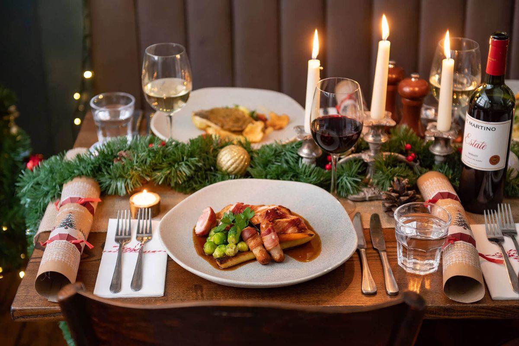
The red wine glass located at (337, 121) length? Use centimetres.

~21.5 centimetres

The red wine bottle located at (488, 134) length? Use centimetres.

~28.3 centimetres

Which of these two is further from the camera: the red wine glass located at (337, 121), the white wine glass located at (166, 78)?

the white wine glass

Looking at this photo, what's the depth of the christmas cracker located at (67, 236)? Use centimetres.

~126.7 centimetres

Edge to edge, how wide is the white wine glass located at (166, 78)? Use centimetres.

~9.3 centimetres

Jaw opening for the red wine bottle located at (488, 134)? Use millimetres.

~71 millimetres

